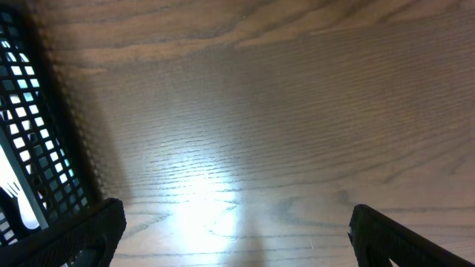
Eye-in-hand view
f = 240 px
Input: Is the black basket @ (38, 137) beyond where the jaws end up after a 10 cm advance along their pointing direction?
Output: yes
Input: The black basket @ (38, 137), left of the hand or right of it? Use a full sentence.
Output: With respect to the fingers, the black basket @ (38, 137) is located on the left.
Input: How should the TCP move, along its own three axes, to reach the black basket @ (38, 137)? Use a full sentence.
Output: The hand-frame displacement from the fingertips to the black basket @ (38, 137) is 18.9 cm left, 2.8 cm down and 13.2 cm forward.
